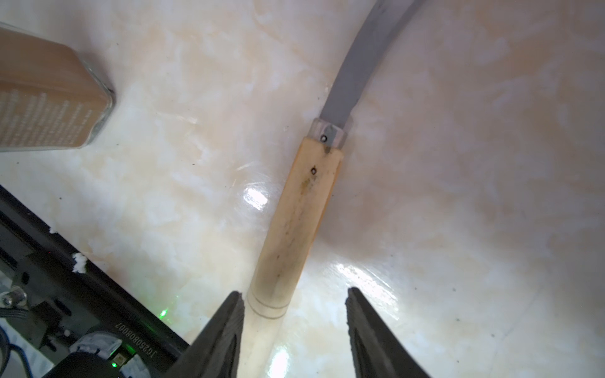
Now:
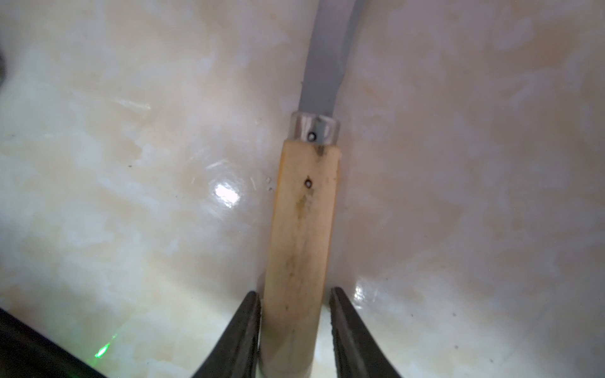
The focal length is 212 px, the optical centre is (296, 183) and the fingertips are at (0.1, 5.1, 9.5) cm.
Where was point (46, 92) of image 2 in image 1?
[140, 113]
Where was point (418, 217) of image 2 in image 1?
[416, 202]
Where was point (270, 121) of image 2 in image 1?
[294, 128]
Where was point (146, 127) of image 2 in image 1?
[205, 135]
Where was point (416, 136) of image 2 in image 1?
[412, 136]
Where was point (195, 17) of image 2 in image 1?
[241, 55]
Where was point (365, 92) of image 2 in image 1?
[369, 103]
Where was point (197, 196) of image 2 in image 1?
[240, 186]
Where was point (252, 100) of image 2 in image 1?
[281, 113]
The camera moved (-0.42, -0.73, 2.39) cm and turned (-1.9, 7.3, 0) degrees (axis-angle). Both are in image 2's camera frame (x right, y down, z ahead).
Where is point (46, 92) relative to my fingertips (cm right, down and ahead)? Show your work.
Same point in image 1: (140, 113)
Lens distortion: small
Corrected for the turn = (140, 113) rotated by (1.9, -7.3, 0) degrees = (91, 97)
Shift in x = 91 - 46 = 45 px
Pixels from centre = 91 - 296 = -205 px
Depth = (focal length * move right - pixels from centre * move ahead) / shift = (212 * (-0.42) - (-205) * 2.39) / 45 = (-89.04 - (-489.95)) / 45 = 400.91 / 45 = 8.9 cm
Right of the camera ≈ -10.5 cm
Down from the camera ≈ -3.6 cm
Offset = (right, down, depth) - fingertips = (-10.5, -3.6, 8.9) - (0.1, 5.1, 9.5) = (-10.6, -8.7, -0.6) cm
Would the fingertips close on that exact spot? no
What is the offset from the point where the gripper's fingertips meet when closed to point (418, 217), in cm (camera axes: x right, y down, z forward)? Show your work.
Same point in image 1: (416, 202)
Lens distortion: small
Corrected for the turn = (416, 202) rotated by (1.9, -7.3, 0) degrees = (382, 194)
Shift in x = 382 - 418 = -36 px
Pixels from centre = 382 - 296 = 86 px
Depth = (focal length * move right - pixels from centre * move ahead) / shift = (212 * (-0.42) - 86 * 2.39) / (-36) = (-89.04 - 205.54) / (-36) = -294.58 / (-36) = 8.2 cm
Right of the camera = (x - centre x) * depth / focal length = (418 - 296) * 8.2 / 212 = 4.7 cm
Down from the camera = (y - centre y) * depth / focal length = (217 - 183) * 8.2 / 212 = 1.3 cm
Offset = (right, down, depth) - fingertips = (4.7, 1.3, 8.2) - (0.1, 5.1, 9.5) = (4.6, -3.8, -1.3) cm
Would the fingertips close on that exact spot? no
